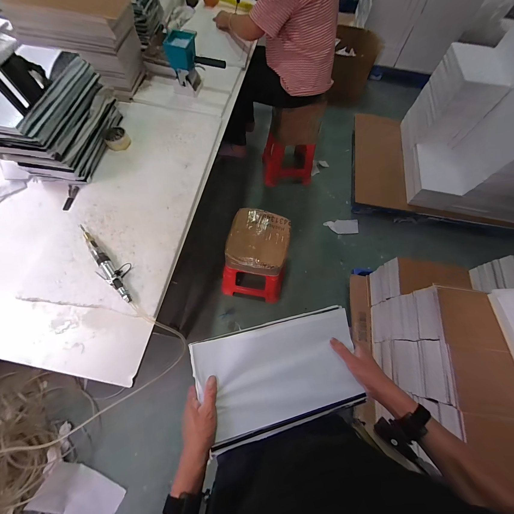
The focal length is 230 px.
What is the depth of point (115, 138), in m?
0.87
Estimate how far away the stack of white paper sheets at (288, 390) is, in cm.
52.2
